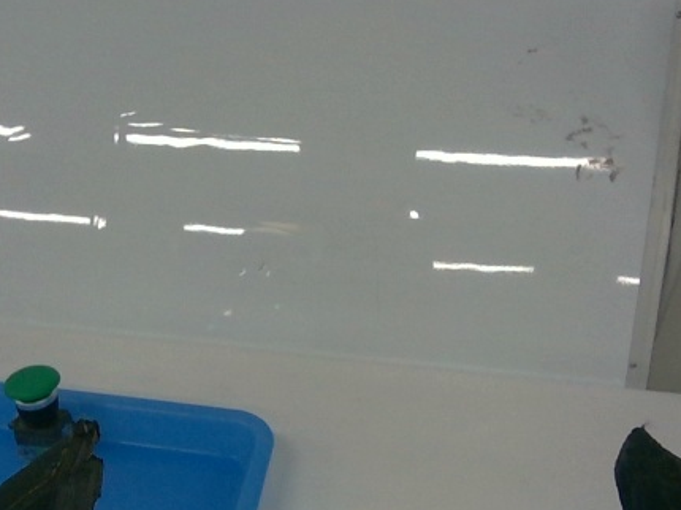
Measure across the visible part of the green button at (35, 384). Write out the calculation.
True size ≈ 3.8 cm
Edges: (5, 384), (57, 384)
Size in the image = 57 − 5 = 52 px
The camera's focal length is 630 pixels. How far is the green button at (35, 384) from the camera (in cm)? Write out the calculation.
Distance = focal length × true size / size in the image = 630 × 3.8 / 52 = 46.0 cm
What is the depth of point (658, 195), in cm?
57.2
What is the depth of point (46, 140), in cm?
63.9
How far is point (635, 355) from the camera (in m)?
0.59
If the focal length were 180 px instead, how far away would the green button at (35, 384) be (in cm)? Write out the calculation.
Distance = focal length × true size / size in the image = 180 × 3.8 / 52 = 13.2 cm
